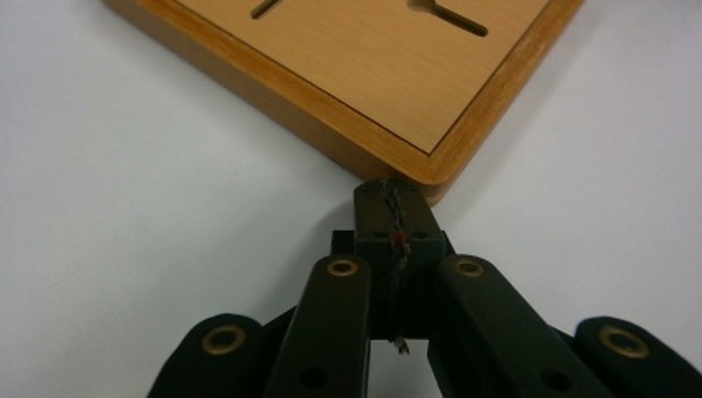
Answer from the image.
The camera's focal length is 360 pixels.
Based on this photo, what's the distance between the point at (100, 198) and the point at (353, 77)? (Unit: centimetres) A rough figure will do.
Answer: 9
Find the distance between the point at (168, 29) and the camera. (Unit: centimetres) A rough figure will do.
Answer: 13
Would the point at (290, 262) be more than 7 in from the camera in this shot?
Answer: no
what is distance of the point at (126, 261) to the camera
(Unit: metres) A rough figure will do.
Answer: 0.11
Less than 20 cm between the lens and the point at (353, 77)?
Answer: yes
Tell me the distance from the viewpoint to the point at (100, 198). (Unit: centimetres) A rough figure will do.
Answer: 12
